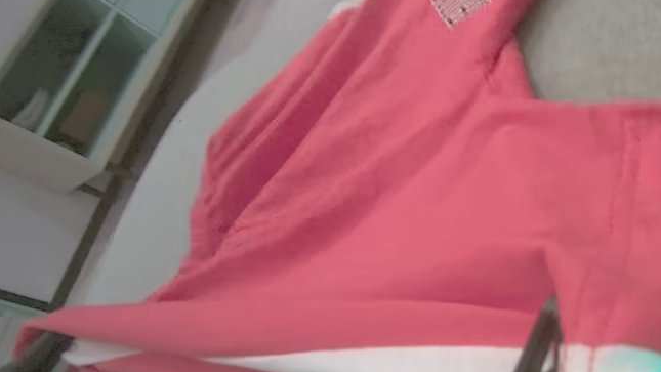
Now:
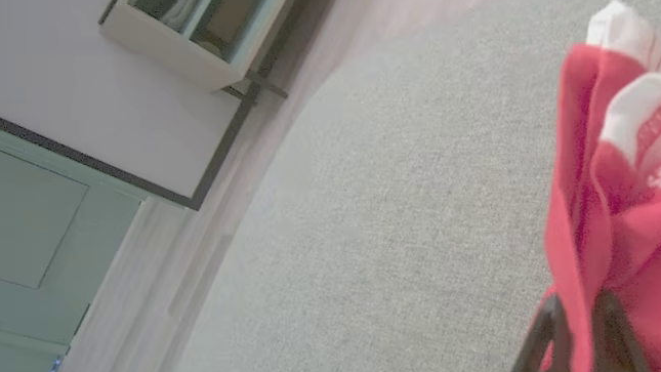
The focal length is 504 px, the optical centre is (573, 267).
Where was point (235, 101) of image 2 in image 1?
[94, 200]
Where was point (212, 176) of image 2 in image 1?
[72, 280]
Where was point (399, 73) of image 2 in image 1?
[249, 59]
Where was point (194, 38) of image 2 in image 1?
[48, 136]
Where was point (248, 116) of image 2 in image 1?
[108, 213]
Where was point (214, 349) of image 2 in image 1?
[114, 282]
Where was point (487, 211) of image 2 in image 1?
hidden
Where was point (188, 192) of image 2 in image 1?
[47, 297]
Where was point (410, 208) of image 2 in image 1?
hidden
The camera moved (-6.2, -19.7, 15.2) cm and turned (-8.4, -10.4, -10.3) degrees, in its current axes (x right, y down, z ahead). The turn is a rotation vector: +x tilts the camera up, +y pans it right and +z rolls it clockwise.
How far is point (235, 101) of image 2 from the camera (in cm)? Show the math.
Same point in image 1: (94, 200)
Lens distortion: too large to triangulate
Estimated depth ≈ 191.5 cm
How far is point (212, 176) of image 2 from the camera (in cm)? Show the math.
Same point in image 1: (72, 280)
Lens distortion: too large to triangulate
Estimated depth ≈ 194.0 cm
